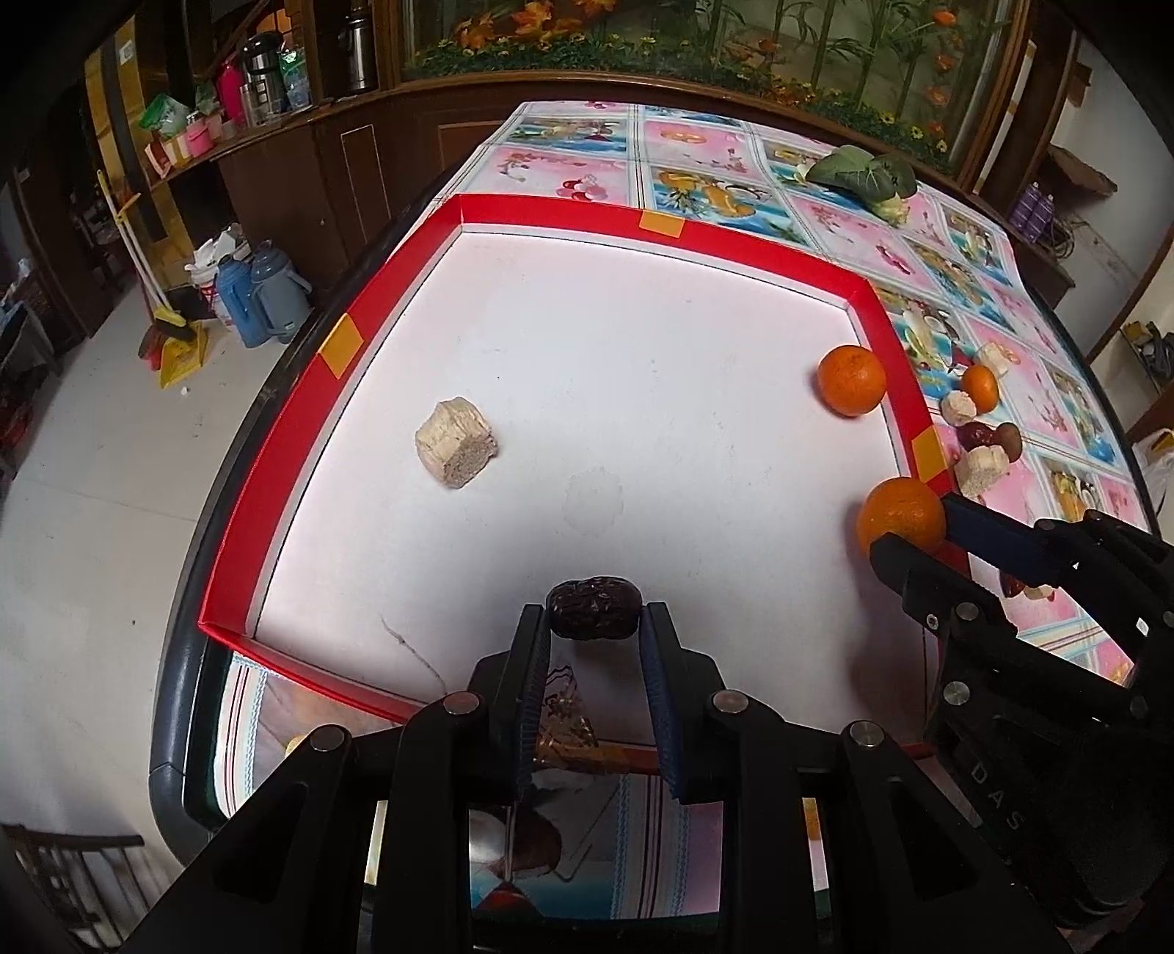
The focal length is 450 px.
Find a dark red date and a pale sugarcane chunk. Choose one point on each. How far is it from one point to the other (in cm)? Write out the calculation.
Dark red date: at (594, 607), depth ≈ 11.9 cm
Pale sugarcane chunk: at (456, 450), depth ≈ 13.8 cm
Difference across the image ≈ 6.3 cm
Depth difference = 13.8 − 11.9 = 1.9 cm
Distance = √(difference across the image² + depth difference²) = √(6.3² + 1.9²) = 6.6 cm
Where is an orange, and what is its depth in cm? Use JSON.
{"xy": [900, 515], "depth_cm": 13.8}
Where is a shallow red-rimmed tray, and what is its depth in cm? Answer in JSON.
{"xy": [565, 213], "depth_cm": 22.4}
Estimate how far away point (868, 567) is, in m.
0.152
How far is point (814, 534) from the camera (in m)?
0.157
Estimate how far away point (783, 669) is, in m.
0.133
